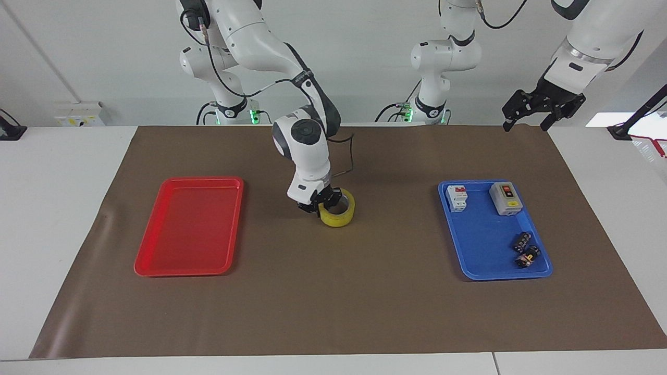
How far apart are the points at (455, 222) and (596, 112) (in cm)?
185.8
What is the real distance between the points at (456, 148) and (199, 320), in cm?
100.3
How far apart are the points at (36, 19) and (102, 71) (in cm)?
30.9
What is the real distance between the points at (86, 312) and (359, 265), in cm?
72.5
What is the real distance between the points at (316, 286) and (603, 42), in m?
0.785
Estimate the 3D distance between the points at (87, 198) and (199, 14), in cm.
70.1
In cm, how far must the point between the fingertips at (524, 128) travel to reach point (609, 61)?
21.8
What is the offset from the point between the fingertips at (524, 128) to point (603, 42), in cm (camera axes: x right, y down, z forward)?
-0.9, -9.5, -22.6
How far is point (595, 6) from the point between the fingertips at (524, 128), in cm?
27.9
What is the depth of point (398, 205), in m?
1.041
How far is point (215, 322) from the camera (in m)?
0.819
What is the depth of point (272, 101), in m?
1.921
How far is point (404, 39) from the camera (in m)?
1.630
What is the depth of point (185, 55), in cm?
105.9
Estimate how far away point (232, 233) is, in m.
0.953
